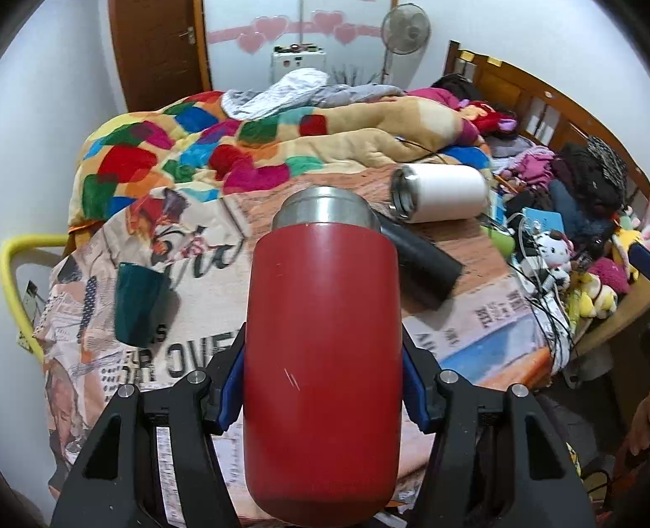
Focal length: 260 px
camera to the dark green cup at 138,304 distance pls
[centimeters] 21.8
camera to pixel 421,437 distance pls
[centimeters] 20.6
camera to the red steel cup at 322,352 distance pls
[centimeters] 7.0
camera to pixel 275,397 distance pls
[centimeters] 6.7
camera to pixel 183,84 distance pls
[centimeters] 176.1
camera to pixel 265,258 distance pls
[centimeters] 8.5
